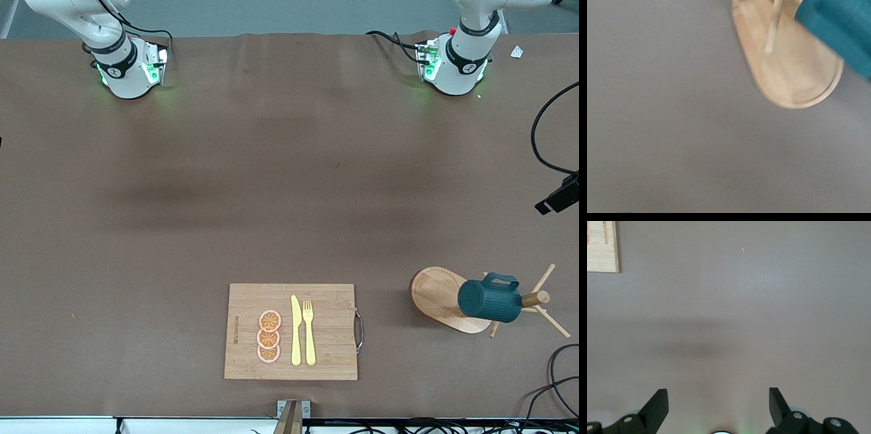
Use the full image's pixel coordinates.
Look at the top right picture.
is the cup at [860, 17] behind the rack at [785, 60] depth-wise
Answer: nope
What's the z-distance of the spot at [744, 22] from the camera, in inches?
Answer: approx. 20.6in
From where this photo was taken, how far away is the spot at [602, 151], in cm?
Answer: approx. 56.0cm
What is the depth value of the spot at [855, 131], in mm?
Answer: approx. 580mm
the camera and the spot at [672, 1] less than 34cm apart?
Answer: nope
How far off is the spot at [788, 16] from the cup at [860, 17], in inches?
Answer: approx. 9.6in
